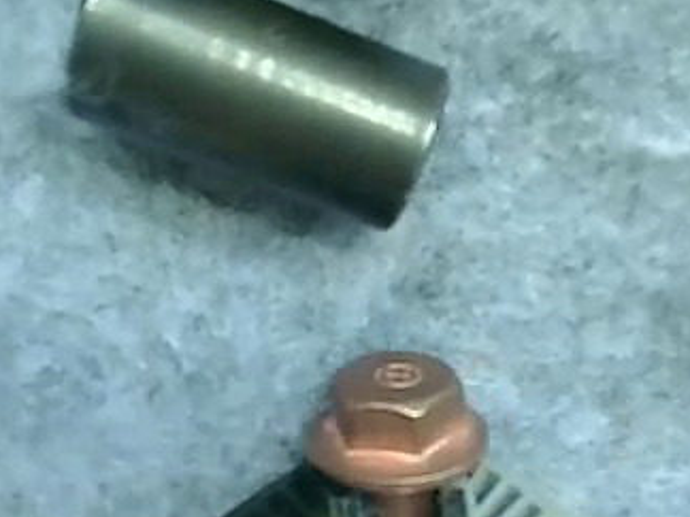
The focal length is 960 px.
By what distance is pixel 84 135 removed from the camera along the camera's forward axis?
10.9 cm

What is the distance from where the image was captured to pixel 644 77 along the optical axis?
0.107 meters

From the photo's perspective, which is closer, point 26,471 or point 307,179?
point 307,179

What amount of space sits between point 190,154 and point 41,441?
0.043 m

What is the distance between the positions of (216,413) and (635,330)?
0.171 ft

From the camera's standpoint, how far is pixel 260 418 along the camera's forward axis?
0.117 metres

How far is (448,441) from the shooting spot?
10.4 centimetres

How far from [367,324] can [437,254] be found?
0.039ft

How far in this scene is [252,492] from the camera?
4.70 inches

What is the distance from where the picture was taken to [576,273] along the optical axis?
11.3cm

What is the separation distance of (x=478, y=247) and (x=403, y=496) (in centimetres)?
3.0

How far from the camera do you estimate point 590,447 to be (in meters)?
0.118

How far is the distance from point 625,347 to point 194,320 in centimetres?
5.2

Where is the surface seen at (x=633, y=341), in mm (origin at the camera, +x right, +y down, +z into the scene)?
(35, 10, 115)

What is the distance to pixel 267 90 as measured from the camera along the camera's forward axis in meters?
0.093

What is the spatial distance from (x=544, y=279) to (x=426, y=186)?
1.8 centimetres

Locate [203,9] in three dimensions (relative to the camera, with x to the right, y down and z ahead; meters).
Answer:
(-0.013, -0.023, 0.093)

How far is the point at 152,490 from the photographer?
119 mm

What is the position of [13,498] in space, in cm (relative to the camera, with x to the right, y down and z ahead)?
(-4.1, 3.0, 11.9)

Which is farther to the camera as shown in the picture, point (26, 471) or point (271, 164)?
point (26, 471)
